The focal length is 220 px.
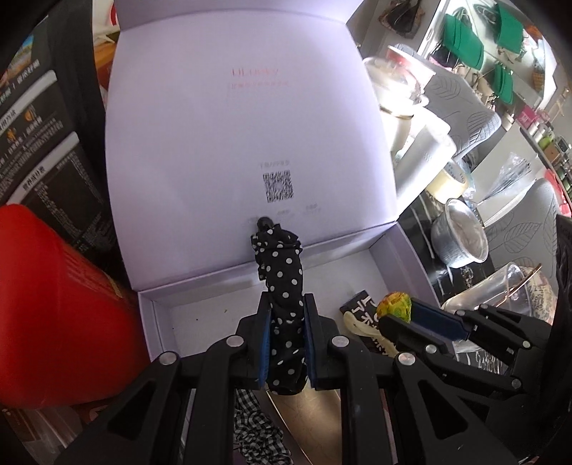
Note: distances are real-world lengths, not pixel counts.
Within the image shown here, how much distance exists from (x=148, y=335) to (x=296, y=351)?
9.2 cm

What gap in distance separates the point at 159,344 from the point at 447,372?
0.17m

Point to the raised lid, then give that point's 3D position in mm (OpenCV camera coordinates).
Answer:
(250, 125), at (-22, -77, 129)

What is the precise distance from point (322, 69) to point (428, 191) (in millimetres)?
286

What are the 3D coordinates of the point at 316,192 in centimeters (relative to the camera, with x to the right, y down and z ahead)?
(2.2, -3.5, 15.1)

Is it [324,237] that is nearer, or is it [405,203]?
[324,237]

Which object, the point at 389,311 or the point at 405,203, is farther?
the point at 405,203

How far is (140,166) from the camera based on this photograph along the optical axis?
0.11 metres

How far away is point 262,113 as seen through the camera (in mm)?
130

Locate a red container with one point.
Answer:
[54,304]

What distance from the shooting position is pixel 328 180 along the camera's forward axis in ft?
0.50

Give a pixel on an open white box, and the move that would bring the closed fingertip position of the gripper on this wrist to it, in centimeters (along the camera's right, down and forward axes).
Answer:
[404,258], offset (11.3, -2.0, 5.4)

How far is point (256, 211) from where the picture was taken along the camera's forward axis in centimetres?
13.8

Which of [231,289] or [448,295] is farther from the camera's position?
[448,295]

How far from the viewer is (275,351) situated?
9.8 centimetres

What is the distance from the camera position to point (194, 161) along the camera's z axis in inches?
4.75

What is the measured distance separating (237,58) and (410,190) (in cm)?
21.7

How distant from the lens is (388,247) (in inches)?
7.91

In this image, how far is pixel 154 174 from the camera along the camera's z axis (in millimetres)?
113

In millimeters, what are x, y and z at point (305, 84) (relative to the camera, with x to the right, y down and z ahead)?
(16, -121, 136)
